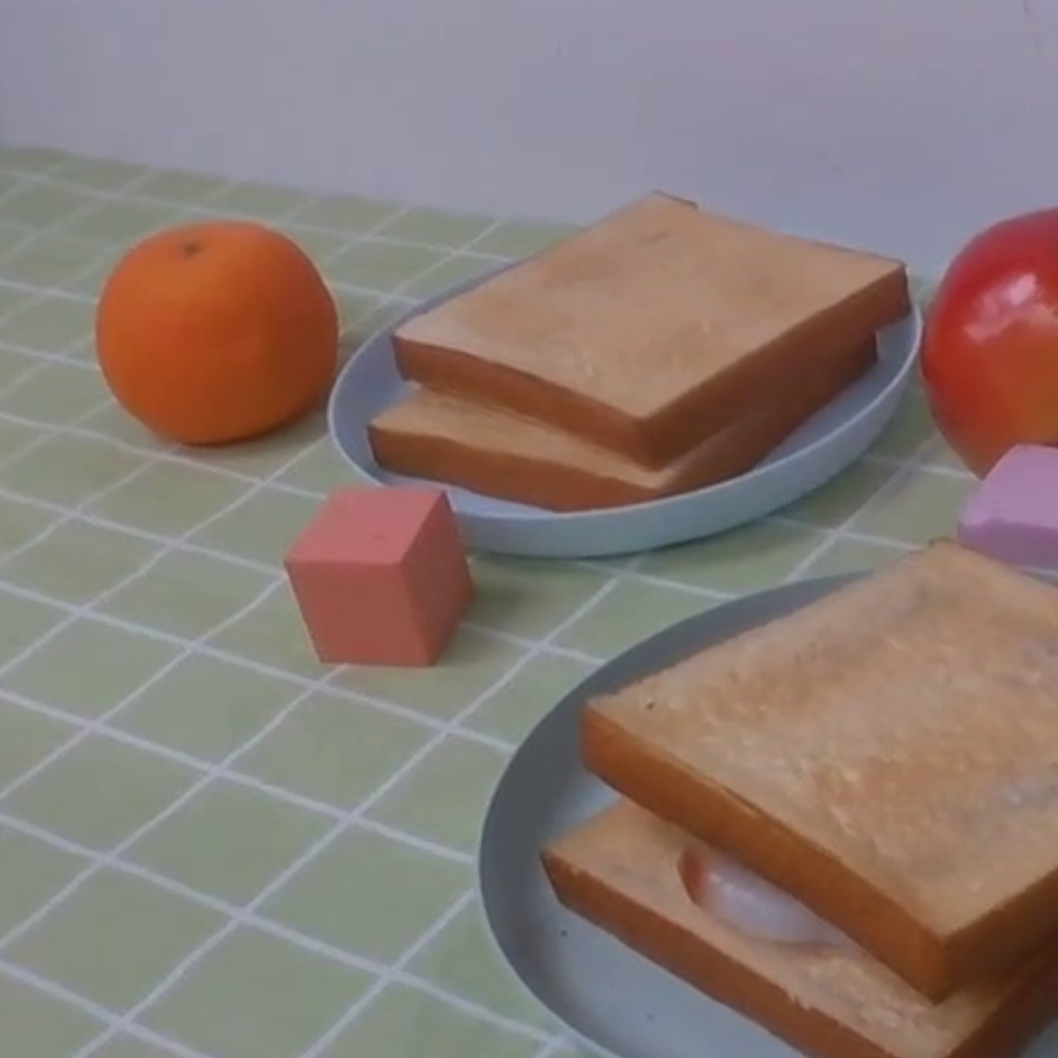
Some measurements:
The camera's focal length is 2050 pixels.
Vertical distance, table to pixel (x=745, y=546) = 0.0 centimetres.
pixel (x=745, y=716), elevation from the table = 4.8 centimetres.
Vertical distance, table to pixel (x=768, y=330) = 3.8 centimetres.
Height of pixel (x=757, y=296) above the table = 3.9 centimetres.
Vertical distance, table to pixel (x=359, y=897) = 0.0 centimetres.
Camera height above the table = 30.7 centimetres.
